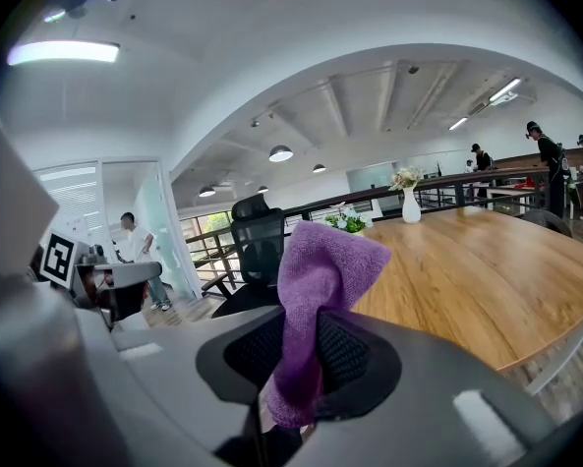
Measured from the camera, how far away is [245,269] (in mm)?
1217

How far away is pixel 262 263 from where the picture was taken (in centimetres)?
116.1

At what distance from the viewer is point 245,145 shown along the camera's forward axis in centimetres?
420.7

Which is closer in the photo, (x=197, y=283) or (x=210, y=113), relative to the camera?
(x=210, y=113)

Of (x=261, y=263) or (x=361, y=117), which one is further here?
(x=361, y=117)

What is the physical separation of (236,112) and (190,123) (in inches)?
39.85

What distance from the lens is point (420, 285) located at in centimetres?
25.8

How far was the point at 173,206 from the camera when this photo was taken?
6.635ft

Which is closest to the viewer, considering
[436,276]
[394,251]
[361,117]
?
[436,276]

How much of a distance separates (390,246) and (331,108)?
15.750ft

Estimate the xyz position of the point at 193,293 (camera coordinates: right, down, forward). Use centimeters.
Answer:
(-163.2, 98.2, 213.9)

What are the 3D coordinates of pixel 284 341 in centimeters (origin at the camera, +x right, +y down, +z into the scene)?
(-0.6, 7.5, 9.0)

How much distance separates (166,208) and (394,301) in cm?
278.6

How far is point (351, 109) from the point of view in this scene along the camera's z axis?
3.54 meters

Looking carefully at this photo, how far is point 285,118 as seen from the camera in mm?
3481

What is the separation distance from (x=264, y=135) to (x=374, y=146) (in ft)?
14.11

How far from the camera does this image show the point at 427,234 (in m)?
0.49

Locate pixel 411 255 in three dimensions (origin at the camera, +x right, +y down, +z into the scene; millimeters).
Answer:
(387, 72, 393)

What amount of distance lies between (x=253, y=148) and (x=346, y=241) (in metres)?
5.38

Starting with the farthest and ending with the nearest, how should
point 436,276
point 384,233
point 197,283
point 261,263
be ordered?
point 197,283, point 261,263, point 384,233, point 436,276

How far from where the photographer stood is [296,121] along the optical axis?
12.758 ft

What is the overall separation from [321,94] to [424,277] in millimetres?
4465

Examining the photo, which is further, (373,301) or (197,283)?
(197,283)
